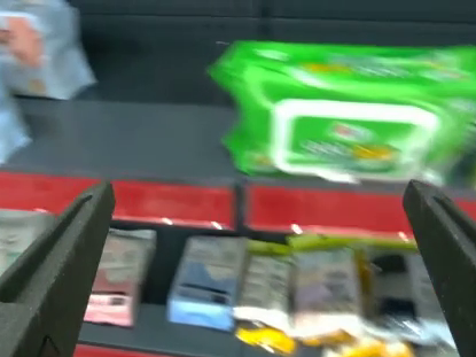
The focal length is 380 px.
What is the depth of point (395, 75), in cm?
28.0
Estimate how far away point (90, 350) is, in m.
0.682
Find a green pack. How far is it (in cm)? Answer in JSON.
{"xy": [358, 110], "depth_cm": 28.1}
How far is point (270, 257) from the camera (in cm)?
77.7
